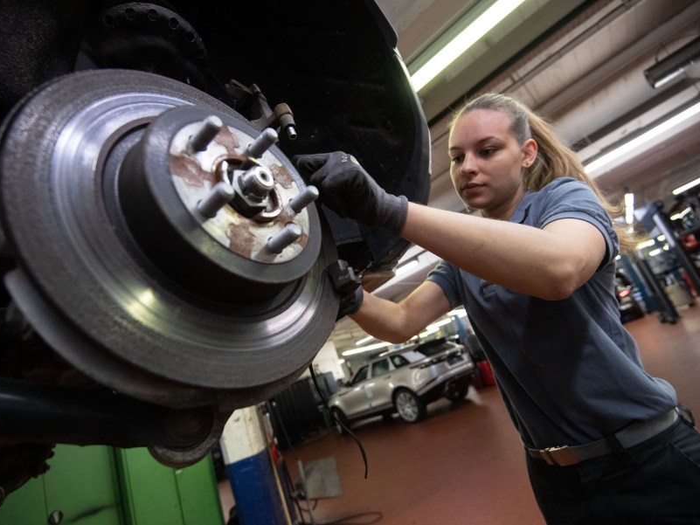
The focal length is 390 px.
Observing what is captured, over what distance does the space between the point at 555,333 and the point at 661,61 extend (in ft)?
13.8

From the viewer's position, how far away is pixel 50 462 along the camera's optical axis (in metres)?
1.53

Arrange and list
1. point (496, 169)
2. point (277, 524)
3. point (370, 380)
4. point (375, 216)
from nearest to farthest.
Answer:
1. point (375, 216)
2. point (496, 169)
3. point (277, 524)
4. point (370, 380)

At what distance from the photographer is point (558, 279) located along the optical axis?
654 mm

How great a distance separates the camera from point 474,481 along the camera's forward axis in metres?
2.89

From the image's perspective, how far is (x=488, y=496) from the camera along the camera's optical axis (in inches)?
101

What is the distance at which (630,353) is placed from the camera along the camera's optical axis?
3.13 feet

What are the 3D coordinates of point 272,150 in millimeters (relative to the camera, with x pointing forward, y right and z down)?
(547, -110, -158)

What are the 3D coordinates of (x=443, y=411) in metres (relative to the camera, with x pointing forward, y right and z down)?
(6.25, 1.48, 2.38)

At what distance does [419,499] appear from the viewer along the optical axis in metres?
2.93

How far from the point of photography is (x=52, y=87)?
40 centimetres

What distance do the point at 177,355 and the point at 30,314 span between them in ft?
0.41

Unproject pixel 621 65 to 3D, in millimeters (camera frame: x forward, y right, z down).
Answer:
(3784, 2576, -1876)

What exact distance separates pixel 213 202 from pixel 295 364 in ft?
0.70

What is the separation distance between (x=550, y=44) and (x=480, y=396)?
5.47 metres

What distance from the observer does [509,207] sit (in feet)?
3.57

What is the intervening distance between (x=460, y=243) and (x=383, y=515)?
2.87 m

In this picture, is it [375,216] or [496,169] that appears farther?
[496,169]

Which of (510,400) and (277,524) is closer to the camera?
(510,400)

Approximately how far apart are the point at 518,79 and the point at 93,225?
13.0ft

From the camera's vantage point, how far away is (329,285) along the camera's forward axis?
0.62 metres

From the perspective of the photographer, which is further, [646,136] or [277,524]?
[646,136]

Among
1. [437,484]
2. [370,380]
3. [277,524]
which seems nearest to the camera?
[277,524]
